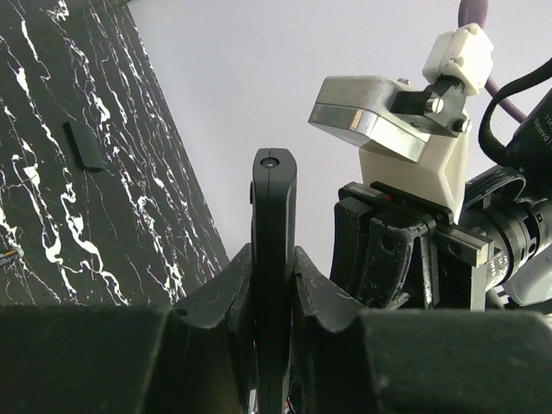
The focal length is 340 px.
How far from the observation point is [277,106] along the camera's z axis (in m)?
0.762

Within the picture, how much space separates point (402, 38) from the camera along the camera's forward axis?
711 millimetres

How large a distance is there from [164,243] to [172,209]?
0.084 metres

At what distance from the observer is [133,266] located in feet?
1.342

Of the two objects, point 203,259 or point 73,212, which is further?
point 203,259

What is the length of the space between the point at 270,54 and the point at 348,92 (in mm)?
680

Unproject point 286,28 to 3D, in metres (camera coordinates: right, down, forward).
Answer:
(0.021, -0.402, 0.737)

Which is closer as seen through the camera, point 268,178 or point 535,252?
point 268,178

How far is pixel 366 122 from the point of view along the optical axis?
130mm

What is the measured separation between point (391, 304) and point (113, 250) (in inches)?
13.16

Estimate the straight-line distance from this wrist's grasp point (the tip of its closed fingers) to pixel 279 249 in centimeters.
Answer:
5.2

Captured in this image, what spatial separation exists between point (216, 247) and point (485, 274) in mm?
599

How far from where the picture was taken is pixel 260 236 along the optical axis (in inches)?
3.81

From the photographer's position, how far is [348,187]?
18.7 cm

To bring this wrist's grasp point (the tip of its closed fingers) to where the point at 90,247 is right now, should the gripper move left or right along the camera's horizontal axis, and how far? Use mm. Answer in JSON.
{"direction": "left", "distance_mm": 194}

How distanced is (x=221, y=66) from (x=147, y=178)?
14.83 inches

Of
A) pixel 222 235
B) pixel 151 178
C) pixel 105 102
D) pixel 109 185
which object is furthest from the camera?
pixel 222 235

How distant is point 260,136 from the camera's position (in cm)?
77.6

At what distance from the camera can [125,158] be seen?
0.478 metres

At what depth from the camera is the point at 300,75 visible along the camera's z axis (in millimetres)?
747

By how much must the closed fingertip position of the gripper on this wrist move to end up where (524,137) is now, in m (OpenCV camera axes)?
(0.127, -0.056, 0.019)

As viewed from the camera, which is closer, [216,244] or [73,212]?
[73,212]

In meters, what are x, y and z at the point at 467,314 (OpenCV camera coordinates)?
(0.020, 0.011, 0.034)

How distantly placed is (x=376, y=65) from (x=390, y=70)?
3.1 centimetres

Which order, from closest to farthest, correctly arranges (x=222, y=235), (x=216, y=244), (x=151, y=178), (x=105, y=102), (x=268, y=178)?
(x=268, y=178) → (x=105, y=102) → (x=151, y=178) → (x=216, y=244) → (x=222, y=235)

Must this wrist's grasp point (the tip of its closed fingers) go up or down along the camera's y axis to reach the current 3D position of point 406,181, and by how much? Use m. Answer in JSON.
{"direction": "up", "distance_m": 0.033}

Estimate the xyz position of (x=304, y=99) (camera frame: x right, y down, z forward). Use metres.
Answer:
(0.062, -0.248, 0.754)
